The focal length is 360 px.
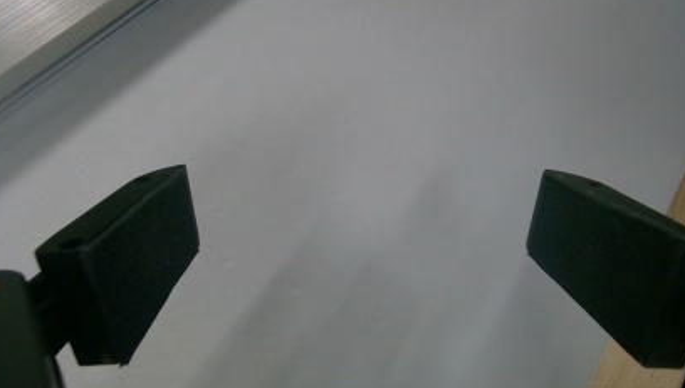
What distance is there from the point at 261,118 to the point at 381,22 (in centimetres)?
8.6

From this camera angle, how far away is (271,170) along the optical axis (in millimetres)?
155

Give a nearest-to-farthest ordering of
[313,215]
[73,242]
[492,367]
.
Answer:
[73,242] < [492,367] < [313,215]

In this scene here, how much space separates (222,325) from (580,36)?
0.214 metres

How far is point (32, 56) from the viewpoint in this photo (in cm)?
17.1

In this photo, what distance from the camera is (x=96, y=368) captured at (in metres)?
0.120

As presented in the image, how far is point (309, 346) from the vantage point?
12.2cm

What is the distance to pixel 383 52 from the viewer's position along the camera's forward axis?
18.3 centimetres

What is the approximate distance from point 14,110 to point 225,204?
12.5cm

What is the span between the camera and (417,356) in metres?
0.120

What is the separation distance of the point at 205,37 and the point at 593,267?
199mm

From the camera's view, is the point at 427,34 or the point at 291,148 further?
the point at 427,34

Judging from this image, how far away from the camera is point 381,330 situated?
4.88 inches

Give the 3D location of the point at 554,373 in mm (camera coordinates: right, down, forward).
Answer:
(68, 57, 117)

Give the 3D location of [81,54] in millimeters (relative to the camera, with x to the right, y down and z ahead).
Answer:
(-139, -74, 188)

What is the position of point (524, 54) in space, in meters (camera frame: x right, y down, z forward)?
(0.090, -0.069, 0.180)

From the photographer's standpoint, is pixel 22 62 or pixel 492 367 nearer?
pixel 492 367

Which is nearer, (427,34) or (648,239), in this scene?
(648,239)

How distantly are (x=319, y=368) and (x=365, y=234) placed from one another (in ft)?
0.162

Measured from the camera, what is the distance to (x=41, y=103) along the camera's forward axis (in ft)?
0.576

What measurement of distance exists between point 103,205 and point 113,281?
17 millimetres

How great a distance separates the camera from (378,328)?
0.407 ft

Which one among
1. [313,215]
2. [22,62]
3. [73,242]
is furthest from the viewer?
[22,62]
